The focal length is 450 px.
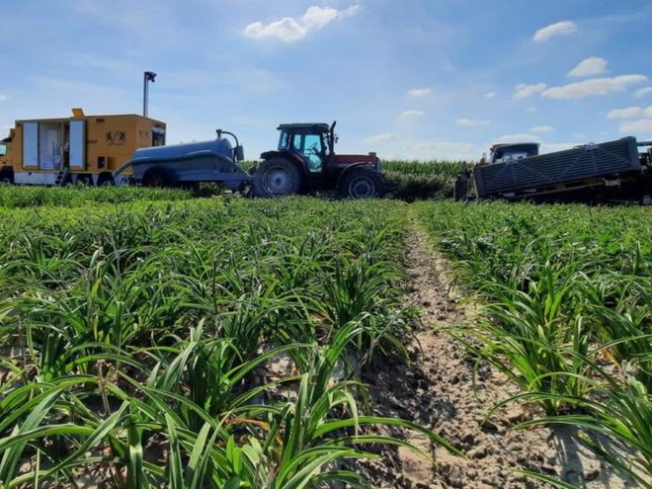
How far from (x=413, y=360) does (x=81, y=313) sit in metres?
1.69

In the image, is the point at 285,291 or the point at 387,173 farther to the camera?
the point at 387,173

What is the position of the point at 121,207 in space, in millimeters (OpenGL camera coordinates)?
(-3168, 565, -6621)

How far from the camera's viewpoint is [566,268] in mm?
3021

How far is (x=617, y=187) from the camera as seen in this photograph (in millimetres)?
14832

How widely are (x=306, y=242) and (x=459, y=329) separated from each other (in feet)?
4.43

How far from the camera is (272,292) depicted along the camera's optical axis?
7.63 feet

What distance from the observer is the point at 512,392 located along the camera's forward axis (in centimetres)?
221

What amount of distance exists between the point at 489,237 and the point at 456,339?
7.33ft

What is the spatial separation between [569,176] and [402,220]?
29.3ft

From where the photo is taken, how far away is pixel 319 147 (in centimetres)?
1791

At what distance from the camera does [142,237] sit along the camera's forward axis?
11.8 feet

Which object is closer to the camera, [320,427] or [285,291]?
[320,427]

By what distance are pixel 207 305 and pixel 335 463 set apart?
0.84m

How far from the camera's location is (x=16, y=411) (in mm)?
1062

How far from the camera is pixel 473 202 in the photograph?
15762 mm

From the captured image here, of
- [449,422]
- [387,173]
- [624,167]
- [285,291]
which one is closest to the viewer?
[449,422]

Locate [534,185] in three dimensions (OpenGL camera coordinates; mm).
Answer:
(6617, 1914, -15711)

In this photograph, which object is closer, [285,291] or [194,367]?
[194,367]

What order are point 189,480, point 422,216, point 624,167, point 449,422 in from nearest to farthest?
1. point 189,480
2. point 449,422
3. point 422,216
4. point 624,167

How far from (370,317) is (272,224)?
2.90 m

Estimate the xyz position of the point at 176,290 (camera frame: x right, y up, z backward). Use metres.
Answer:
(-0.78, -0.24, -2.26)

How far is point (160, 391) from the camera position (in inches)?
46.5
